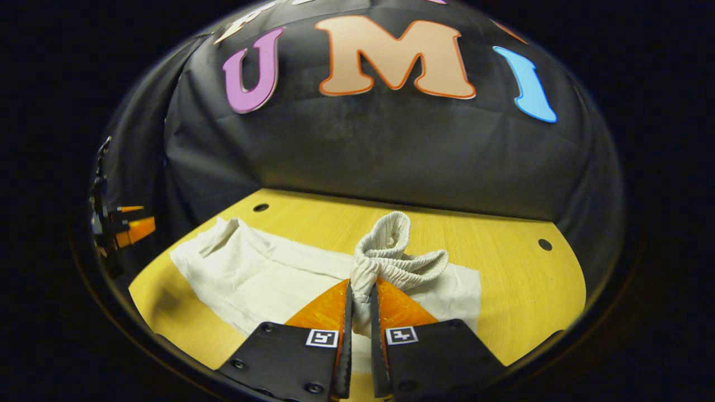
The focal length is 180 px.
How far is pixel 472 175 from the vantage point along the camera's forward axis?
43.0 cm

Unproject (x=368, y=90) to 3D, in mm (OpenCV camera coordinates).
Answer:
(27, -336, 372)

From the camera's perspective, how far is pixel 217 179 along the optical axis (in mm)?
674

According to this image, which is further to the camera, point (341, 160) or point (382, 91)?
point (341, 160)

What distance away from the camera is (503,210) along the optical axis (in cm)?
48.0

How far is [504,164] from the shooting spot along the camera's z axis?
14.77 inches

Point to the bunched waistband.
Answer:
[391, 259]

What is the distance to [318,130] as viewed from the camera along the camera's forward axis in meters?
0.482

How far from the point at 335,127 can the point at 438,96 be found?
297mm

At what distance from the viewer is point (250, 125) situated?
0.501m

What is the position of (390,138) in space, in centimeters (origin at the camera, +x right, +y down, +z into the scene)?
(8.5, -20.1, 43.6)

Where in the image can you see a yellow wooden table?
[520,290]

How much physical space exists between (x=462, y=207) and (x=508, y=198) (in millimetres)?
187

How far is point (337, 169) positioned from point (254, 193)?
0.458 metres

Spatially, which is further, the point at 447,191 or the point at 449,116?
the point at 447,191

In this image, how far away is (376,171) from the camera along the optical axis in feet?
1.680

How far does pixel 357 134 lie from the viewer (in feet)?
1.500

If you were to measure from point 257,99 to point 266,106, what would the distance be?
58 millimetres

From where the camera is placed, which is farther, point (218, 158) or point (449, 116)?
point (218, 158)
